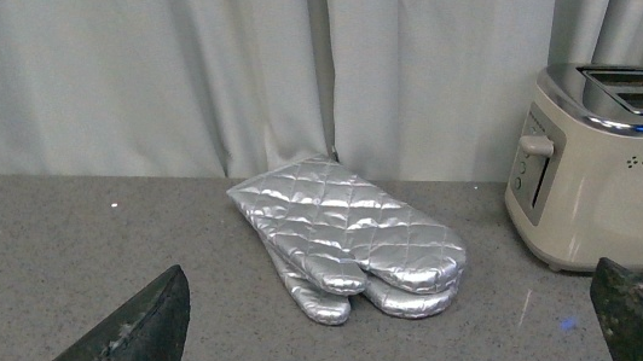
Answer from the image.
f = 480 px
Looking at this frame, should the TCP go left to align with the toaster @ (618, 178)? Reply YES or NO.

NO

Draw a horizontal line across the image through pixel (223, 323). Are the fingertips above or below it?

above

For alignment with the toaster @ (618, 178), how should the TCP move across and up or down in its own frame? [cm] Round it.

right 25 cm, down 15 cm

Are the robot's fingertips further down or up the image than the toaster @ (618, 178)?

down

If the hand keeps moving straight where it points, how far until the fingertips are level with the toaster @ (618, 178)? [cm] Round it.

about 31 cm

